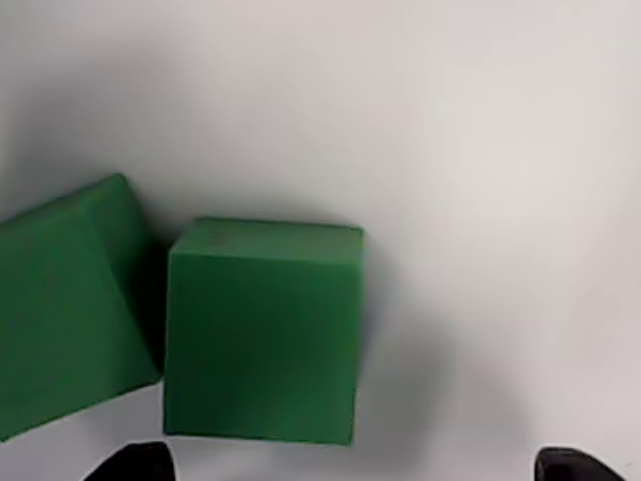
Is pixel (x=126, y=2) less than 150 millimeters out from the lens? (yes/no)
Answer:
yes
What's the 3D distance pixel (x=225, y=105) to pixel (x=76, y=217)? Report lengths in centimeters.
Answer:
About 2.6 centimeters apart.
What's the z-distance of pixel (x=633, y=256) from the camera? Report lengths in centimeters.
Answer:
The camera is 12.0 centimeters from pixel (x=633, y=256).
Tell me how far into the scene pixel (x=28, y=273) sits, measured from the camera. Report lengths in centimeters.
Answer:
10.3 centimeters or so.
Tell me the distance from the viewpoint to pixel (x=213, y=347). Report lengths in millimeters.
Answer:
I'd say 102 millimeters.
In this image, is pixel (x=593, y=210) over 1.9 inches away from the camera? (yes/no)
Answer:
yes
